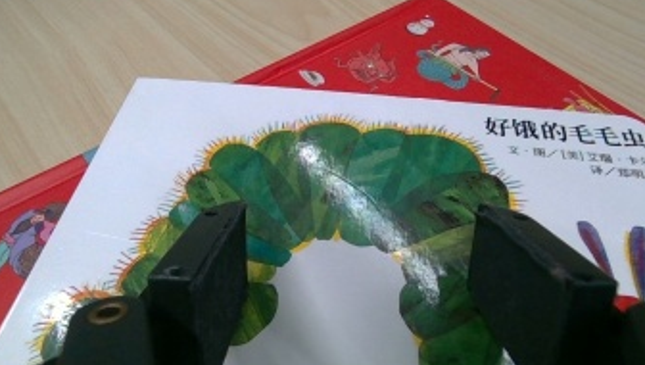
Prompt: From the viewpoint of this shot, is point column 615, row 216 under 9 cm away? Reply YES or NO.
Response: NO

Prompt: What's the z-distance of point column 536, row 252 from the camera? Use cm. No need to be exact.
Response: It's about 7 cm away.

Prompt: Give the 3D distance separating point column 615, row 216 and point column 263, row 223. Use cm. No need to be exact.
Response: 10 cm

